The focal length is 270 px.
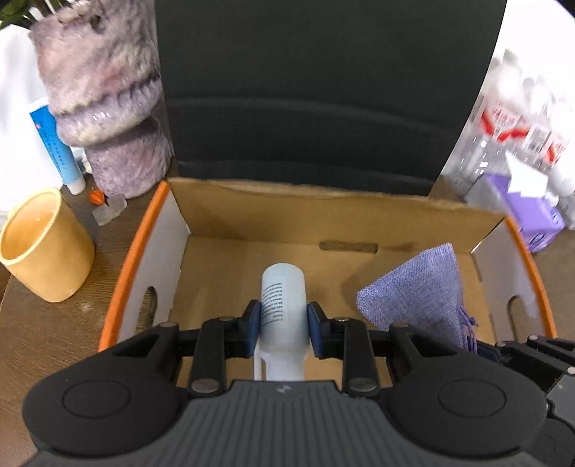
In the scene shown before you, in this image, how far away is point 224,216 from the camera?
0.23 m

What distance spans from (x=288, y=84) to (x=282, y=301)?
15.0 centimetres

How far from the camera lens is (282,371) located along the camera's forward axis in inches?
4.59

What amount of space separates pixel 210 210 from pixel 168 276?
0.07 metres

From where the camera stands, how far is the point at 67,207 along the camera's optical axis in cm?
19.5

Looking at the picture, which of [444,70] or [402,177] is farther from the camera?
[402,177]

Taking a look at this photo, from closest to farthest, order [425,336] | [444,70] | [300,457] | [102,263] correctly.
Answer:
[300,457] → [425,336] → [444,70] → [102,263]

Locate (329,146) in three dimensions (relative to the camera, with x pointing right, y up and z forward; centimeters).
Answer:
(3.7, 8.0, 21.4)

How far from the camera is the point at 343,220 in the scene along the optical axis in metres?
0.23

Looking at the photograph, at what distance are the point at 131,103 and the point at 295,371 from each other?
0.849 ft

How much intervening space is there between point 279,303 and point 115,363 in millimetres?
94

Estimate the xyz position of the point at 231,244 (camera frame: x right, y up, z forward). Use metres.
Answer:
(-0.052, -0.002, 0.252)

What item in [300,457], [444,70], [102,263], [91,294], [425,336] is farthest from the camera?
[102,263]

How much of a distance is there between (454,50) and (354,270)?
0.21m

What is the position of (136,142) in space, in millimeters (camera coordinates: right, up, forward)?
(-163, 109, 246)

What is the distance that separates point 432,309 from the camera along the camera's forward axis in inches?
6.45

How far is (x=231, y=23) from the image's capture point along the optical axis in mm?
134

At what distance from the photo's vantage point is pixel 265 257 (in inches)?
9.69

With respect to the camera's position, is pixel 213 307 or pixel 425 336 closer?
pixel 425 336

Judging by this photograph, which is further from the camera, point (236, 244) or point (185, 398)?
point (236, 244)

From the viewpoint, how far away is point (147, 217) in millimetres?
174

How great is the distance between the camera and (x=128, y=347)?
7.4 cm

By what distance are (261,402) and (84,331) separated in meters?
0.23
